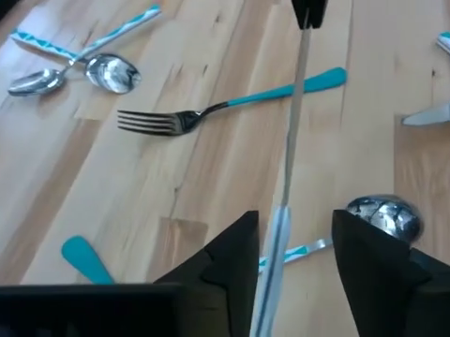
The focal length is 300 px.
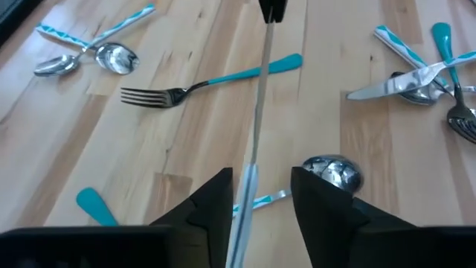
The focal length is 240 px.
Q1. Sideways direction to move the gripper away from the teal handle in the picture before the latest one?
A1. right

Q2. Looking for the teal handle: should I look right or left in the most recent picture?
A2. left

